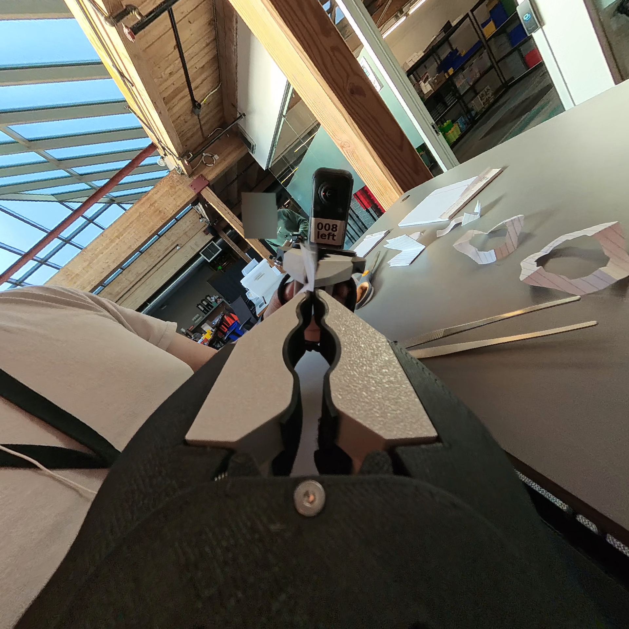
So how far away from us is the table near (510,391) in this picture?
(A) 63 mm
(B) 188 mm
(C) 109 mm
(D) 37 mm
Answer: (B)
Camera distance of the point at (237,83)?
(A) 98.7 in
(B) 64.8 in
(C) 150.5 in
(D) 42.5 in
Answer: (C)
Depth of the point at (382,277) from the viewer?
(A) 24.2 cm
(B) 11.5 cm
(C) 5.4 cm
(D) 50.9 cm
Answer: (D)
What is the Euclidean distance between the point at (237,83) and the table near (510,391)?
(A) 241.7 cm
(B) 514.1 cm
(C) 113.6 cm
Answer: (B)
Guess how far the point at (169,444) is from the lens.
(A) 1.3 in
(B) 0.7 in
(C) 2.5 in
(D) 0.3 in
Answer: (C)
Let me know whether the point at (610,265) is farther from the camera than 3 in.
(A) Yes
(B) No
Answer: (A)
